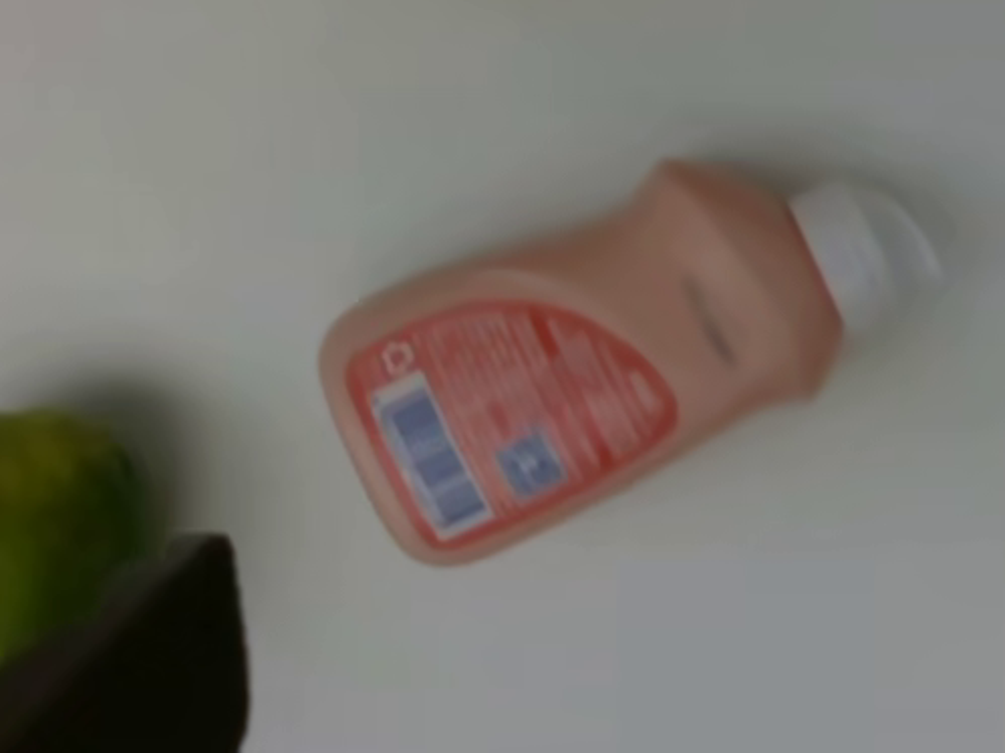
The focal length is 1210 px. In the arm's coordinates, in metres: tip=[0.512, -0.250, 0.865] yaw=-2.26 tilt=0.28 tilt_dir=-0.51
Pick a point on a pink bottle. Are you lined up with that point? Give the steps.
Pink bottle: at (506, 389)
Spot straight below the gripper: (664, 375)
Error right in the picture ≈ -0.030 m
Error up in the picture ≈ -0.003 m
Picture right, in the arm's axes = (cos(yaw), sin(yaw)) = (cos(-2.26), sin(-2.26)) = (-0.636, -0.772)
Picture up, in the arm's axes = (-sin(yaw), cos(yaw)) = (0.772, -0.636)
Move = error right × picture right + error up × picture up = -0.030 × (-0.636, -0.772) + (-0.003) × (0.772, -0.636) = (0.017, 0.025) m
New position = tip + move = (0.512, -0.250) + (0.017, 0.025) = (0.529, -0.225) m
Length of the move = √(0.017² + 0.025²) = 0.030 m
Lined up (within 0.02 m)? 0.030 ≥ 0.02, so no
